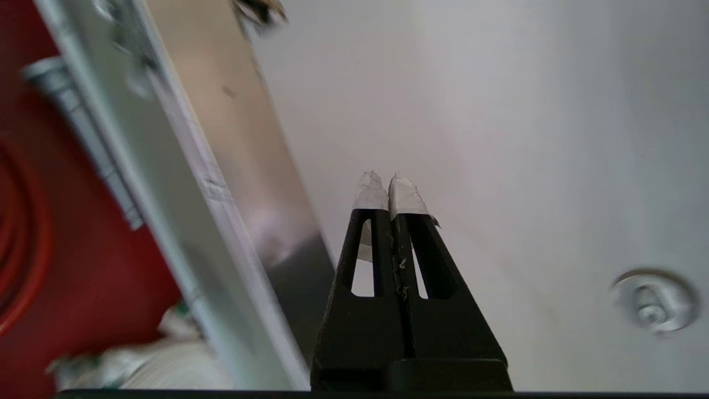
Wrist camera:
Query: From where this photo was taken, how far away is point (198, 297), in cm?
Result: approx. 59 cm
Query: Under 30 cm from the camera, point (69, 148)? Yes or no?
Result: no
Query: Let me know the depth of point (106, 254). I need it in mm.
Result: approx. 670 mm
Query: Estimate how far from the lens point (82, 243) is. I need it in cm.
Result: approx. 63 cm
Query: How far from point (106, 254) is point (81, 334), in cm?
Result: approx. 14 cm
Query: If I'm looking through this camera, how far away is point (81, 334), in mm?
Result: approx. 639 mm
